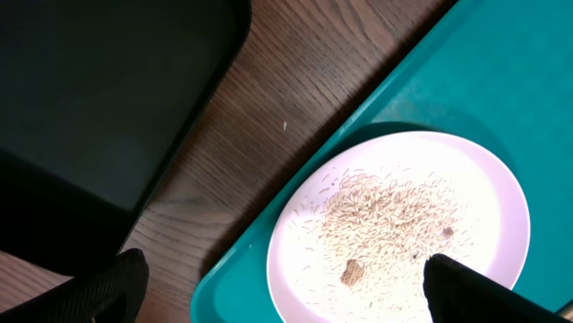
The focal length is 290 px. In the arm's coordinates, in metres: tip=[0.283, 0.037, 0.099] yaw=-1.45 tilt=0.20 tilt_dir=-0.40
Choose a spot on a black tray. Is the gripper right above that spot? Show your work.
Black tray: at (114, 65)
Spot straight below the gripper: (271, 167)
Error right in the picture ≈ -0.093 m
Error up in the picture ≈ 0.065 m
Picture right, in the arm's axes = (cos(yaw), sin(yaw)) = (cos(-1.45), sin(-1.45)) = (0.121, -0.993)
Picture up, in the arm's axes = (-sin(yaw), cos(yaw)) = (0.993, 0.121)
Move = error right * picture right + error up * picture up = -0.093 * (0.121, -0.993) + 0.065 * (0.993, 0.121) = (0.053, 0.100) m
Goal = tip + move = (0.283, 0.037) + (0.053, 0.100) = (0.336, 0.137) m
Length of the move = sqrt(0.053^2 + 0.100^2) = 0.113 m
Lined up (within 0.02 m)? 0.113 >= 0.02, so no
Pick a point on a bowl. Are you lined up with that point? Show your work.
Bowl: at (428, 152)
Spot straight below the gripper: (271, 167)
Error right in the picture ≈ 0.101 m
Error up in the picture ≈ 0.013 m
Picture right, in the arm's axes = (cos(yaw), sin(yaw)) = (cos(-1.45), sin(-1.45)) = (0.121, -0.993)
Picture up, in the arm's axes = (-sin(yaw), cos(yaw)) = (0.993, 0.121)
Move = error right * picture right + error up * picture up = 0.101 * (0.121, -0.993) + 0.013 * (0.993, 0.121) = (0.025, -0.099) m
Goal = tip + move = (0.283, 0.037) + (0.025, -0.099) = (0.308, -0.062) m
Length of the move = sqrt(0.025^2 + (-0.099)^2) = 0.102 m
Lined up (within 0.02 m)? 0.102 >= 0.02, so no
